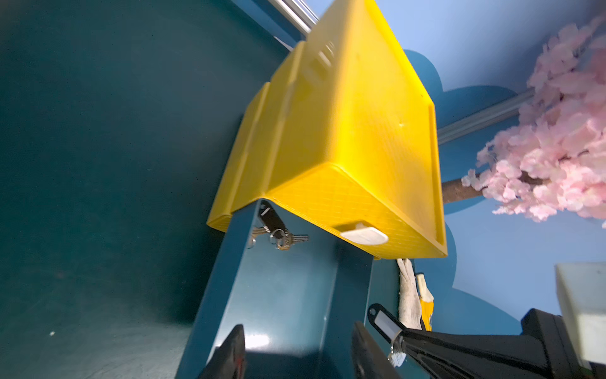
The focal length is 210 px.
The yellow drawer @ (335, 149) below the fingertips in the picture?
no

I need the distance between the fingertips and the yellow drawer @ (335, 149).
about 89mm

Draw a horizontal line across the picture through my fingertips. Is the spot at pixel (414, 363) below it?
yes

